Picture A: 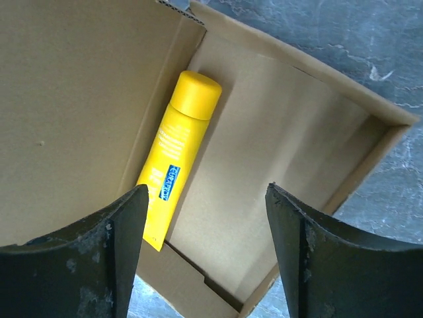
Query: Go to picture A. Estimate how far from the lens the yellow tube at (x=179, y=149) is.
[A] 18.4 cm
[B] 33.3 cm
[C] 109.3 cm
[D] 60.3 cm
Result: [A] 18.4 cm
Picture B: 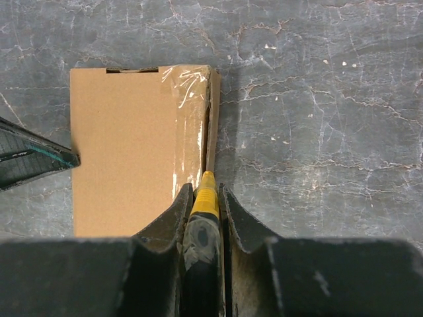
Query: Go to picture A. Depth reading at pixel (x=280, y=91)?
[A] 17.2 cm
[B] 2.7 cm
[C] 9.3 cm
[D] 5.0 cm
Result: [A] 17.2 cm
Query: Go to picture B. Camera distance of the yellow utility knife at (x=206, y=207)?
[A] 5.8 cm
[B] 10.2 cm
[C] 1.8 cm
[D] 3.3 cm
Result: [B] 10.2 cm
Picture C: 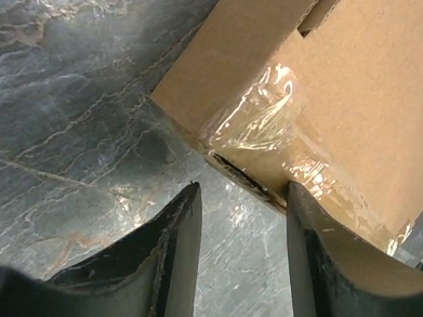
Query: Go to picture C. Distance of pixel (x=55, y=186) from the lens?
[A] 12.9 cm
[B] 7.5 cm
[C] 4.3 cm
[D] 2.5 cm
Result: [A] 12.9 cm
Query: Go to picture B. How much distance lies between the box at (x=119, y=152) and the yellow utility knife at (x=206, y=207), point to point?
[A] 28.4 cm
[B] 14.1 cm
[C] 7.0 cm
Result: [B] 14.1 cm
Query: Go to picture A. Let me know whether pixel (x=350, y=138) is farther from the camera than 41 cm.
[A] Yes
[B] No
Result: [B] No
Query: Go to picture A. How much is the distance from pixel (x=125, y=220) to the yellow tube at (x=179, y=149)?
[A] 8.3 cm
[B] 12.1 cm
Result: [A] 8.3 cm
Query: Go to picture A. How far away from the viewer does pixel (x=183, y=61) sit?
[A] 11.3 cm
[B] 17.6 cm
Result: [B] 17.6 cm
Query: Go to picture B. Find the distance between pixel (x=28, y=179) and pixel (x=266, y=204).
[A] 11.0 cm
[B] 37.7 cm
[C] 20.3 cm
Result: [C] 20.3 cm
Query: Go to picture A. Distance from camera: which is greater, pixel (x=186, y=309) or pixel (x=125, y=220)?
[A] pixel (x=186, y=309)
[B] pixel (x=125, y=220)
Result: [A] pixel (x=186, y=309)
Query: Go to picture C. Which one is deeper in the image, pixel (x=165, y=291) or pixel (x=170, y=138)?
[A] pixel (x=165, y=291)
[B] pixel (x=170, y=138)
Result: [B] pixel (x=170, y=138)
